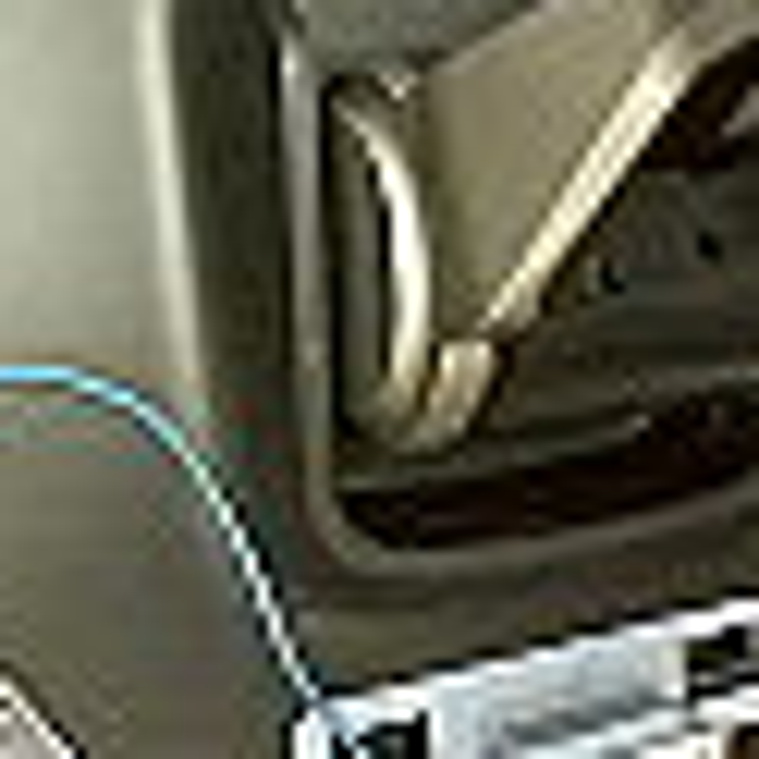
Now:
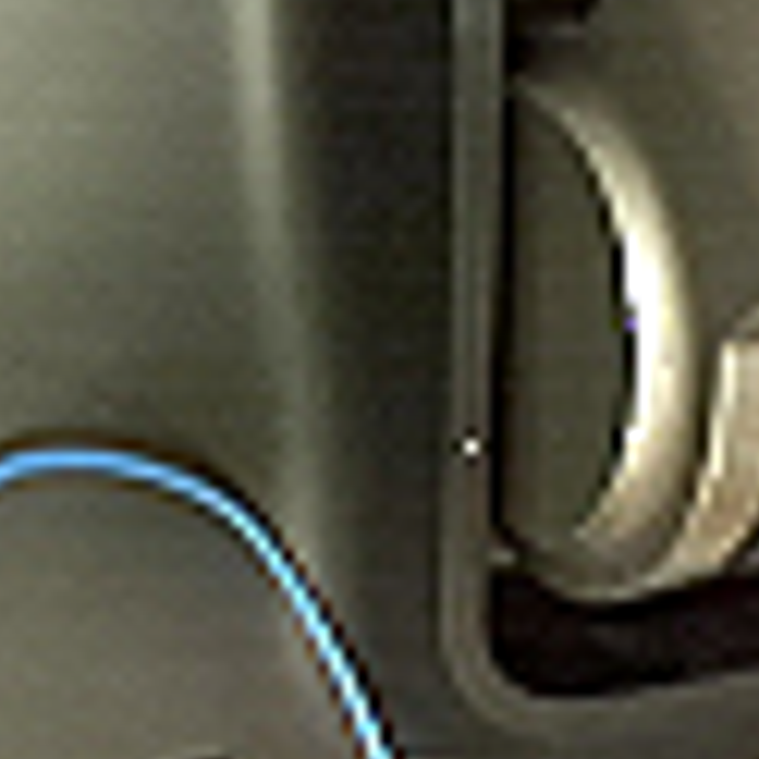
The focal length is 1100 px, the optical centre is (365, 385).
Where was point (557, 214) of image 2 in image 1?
[355, 185]
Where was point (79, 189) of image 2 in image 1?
[38, 189]
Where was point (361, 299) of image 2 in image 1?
[236, 260]
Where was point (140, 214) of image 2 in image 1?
[81, 206]
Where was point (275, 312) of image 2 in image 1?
[178, 273]
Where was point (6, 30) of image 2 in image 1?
out of view
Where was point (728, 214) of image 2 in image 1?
[446, 168]
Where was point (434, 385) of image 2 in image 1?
[287, 312]
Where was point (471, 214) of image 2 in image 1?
[302, 191]
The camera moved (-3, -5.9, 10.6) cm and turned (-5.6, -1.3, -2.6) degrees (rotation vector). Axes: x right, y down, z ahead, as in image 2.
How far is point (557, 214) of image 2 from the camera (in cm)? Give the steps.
Match in image 1: (355, 185)
Lens distortion: small
With the camera's turn undone = (355, 185) rotated by (5.6, 1.3, 2.6) degrees = (392, 72)
Parallax in x = 392 - 557 = -165 px
Pixels from centre = 392 - 365 = 27 px
Depth = (focal length × move right - pixels from centre × move ahead) / parallax = (1100 × (-3) - 27 × 10.6) / (-165) = (-3300 - 286.2) / (-165) = -3586.2 / (-165) = 21.7 cm
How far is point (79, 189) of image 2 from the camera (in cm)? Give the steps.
Match in image 1: (38, 189)
Lens distortion: small
With the camera's turn undone = (38, 189) rotated by (5.6, 1.3, 2.6) degrees = (70, 63)
Parallax in y = 63 - 189 = -126 px
Pixels from centre = 63 - 385 = -322 px
Depth = (focal length × move down - pixels from centre × move ahead) / parallax = (1100 × (-5.9) - (-322) × 10.6) / (-126) = (-6490 - (-3413.2)) / (-126) = -3076.8 / (-126) = 24.4 cm
